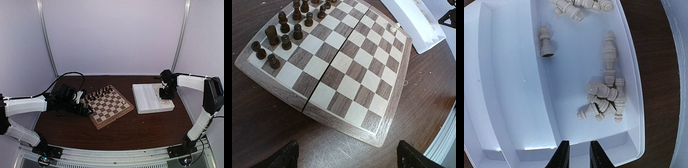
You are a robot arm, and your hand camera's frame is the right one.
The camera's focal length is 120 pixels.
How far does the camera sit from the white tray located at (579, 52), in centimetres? Close to 15.1 cm.
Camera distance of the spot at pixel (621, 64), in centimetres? I'd say 14.7 cm.
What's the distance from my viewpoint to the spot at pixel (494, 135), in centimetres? Its depth is about 14.8 cm.
